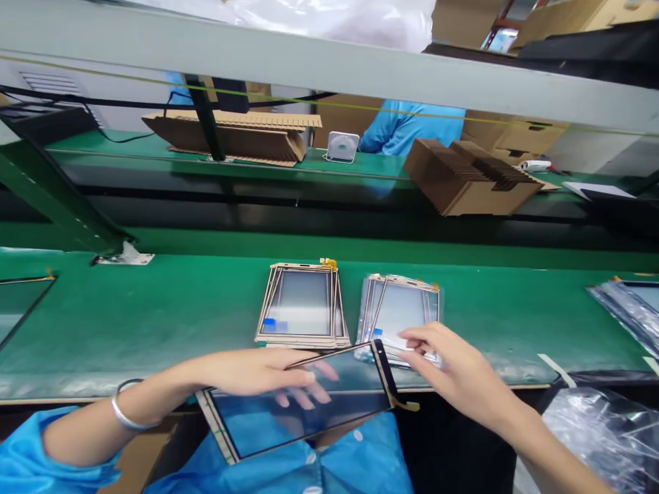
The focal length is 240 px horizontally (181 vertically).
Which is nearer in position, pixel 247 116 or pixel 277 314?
pixel 277 314

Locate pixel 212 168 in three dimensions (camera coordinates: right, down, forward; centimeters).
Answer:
(-52.2, -46.3, 107.4)

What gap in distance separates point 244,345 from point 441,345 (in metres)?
0.309

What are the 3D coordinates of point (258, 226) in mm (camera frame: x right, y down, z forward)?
(-377, -138, 1263)

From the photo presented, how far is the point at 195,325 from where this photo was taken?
40.5 cm

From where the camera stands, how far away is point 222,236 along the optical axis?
26.72 inches

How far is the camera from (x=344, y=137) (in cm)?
103.4

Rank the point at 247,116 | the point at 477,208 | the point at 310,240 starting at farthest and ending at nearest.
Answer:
the point at 247,116 → the point at 477,208 → the point at 310,240

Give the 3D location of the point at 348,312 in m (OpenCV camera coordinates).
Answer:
(0.038, 0.174, 0.461)

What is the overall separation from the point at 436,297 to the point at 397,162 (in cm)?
121.7

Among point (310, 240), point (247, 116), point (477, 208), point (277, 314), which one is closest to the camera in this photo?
point (277, 314)

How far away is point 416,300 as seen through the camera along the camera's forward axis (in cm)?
48.0

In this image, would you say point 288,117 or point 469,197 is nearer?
point 469,197

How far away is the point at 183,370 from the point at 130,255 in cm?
42.3

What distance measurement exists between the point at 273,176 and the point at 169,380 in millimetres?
1176

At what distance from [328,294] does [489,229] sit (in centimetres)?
112.7

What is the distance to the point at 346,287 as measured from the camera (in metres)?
0.512

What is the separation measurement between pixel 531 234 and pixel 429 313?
46.80 inches

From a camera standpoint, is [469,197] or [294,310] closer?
[294,310]

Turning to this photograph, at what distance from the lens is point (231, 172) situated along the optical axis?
111.3 cm

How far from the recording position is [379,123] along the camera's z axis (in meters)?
1.292

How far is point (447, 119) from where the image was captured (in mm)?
1211

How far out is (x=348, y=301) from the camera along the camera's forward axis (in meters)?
0.484
